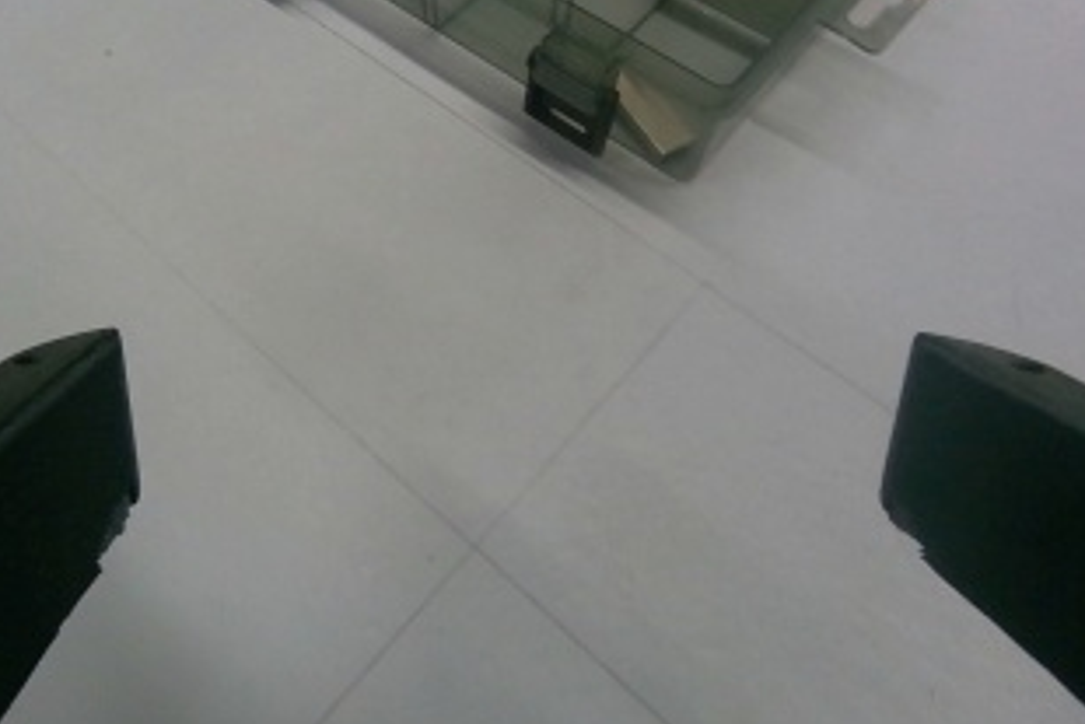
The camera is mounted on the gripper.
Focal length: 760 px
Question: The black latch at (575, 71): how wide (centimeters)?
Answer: 2.6

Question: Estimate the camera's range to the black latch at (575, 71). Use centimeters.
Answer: 19.8

